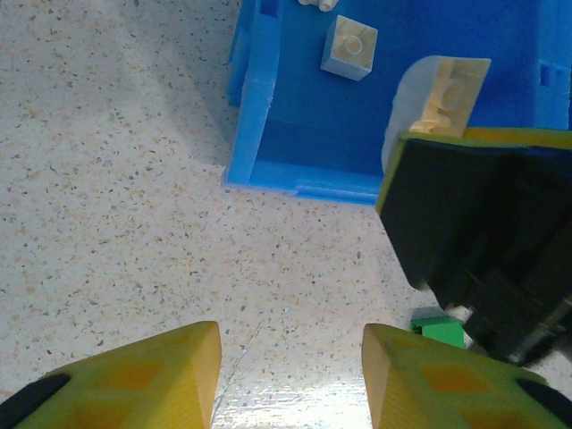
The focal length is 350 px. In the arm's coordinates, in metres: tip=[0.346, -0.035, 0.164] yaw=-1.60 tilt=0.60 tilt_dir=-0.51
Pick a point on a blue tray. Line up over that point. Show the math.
Blue tray: pixel (313, 124)
Spot straight below the gripper: (224, 274)
Gap right in the image ≈ 0.062 m
Gap up in the image ≈ 0.108 m
Image right, in the arm's axes = (cos(yaw), sin(yaw)) = (cos(-1.60), sin(-1.60)) = (-0.029, -1.000)
Image up, in the arm's axes = (-sin(yaw), cos(yaw)) = (1.000, -0.029)
Move = gap right × image right + gap up × image up = 0.062 × (-0.029, -1.000) + 0.108 × (1.000, -0.029) = (0.106, -0.065) m
New position = tip + move = (0.346, -0.035) + (0.106, -0.065) = (0.452, -0.100) m
Length of the move = √(0.106² + (-0.065)²) = 0.124 m
Lined up before the move (within 0.02 m)? 0.124 ≥ 0.02, so no
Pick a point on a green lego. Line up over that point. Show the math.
Green lego: pixel (445, 328)
Spot straight below the gripper: (224, 274)
Gap right in the image ≈ 0.167 m
Gap up in the image ≈ -0.046 m
Image right, in the arm's axes = (cos(yaw), sin(yaw)) = (cos(-1.60), sin(-1.60)) = (-0.029, -1.000)
Image up, in the arm's axes = (-sin(yaw), cos(yaw)) = (1.000, -0.029)
Move = gap right × image right + gap up × image up = 0.167 × (-0.029, -1.000) + (-0.046) × (1.000, -0.029) = (-0.051, -0.166) m
New position = tip + move = (0.346, -0.035) + (-0.051, -0.166) = (0.295, -0.201) m
Length of the move = √((-0.051)² + (-0.166)²) = 0.174 m
Lined up before the move (within 0.02 m)? 0.174 ≥ 0.02, so no
